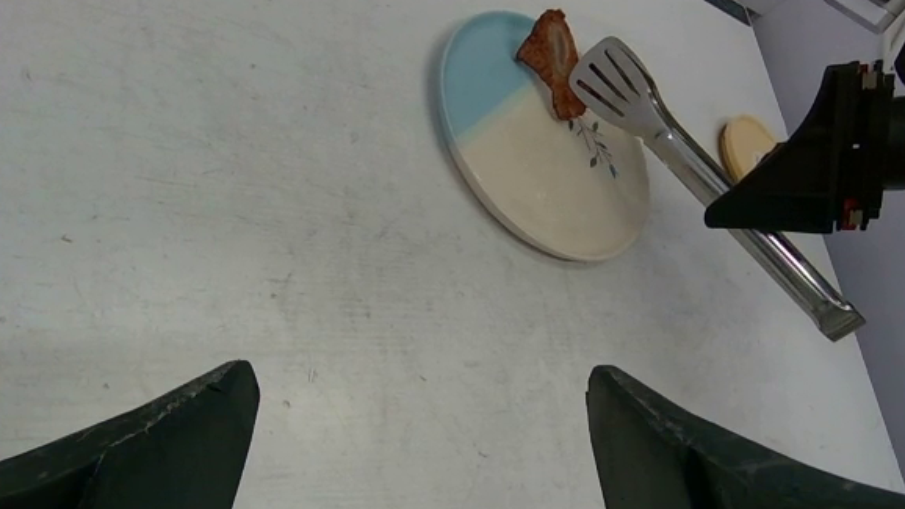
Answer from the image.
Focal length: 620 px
Query: Alignment check: must the cream-and-light-blue plate at pixel [566, 184] move left or right in the picture to be in line with the fixed gripper?
A. left
B. right
Result: A
Query: Would the food need to be moved right to sit directly in line with the unmoving gripper?
A. Yes
B. No
Result: B
Query: Is the food down or up from the cream-and-light-blue plate at pixel [566, 184], going by the image?
A. down
B. up
Result: B
